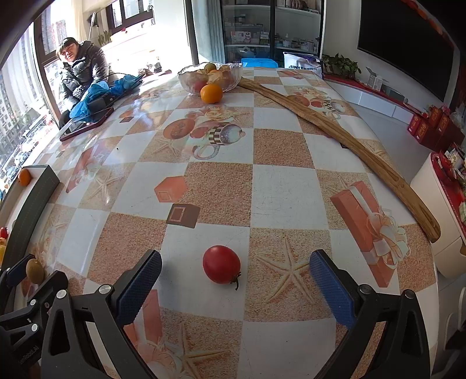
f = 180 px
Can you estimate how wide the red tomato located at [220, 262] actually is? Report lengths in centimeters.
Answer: 2.3 cm
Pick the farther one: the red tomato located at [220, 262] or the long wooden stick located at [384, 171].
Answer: That would be the long wooden stick.
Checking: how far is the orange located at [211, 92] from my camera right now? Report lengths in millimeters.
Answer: 238 mm, roughly.
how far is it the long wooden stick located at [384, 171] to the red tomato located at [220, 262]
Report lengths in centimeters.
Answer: ~18.4 cm
